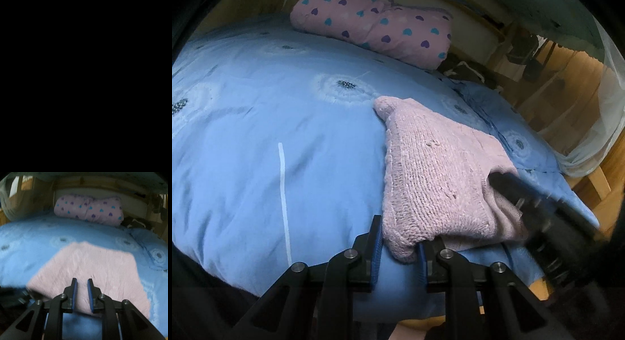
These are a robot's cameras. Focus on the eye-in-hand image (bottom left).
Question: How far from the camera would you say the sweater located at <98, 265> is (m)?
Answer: Maybe 0.184m.

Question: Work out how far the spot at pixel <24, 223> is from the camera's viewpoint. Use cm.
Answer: It's about 64.4cm away.

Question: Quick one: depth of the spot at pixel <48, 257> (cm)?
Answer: Depth: 23.1cm.

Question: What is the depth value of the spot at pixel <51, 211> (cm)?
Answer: Its depth is about 132.6cm.

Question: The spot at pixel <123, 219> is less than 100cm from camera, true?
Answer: yes

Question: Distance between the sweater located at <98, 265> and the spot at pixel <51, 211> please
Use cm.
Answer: Around 161.5cm.

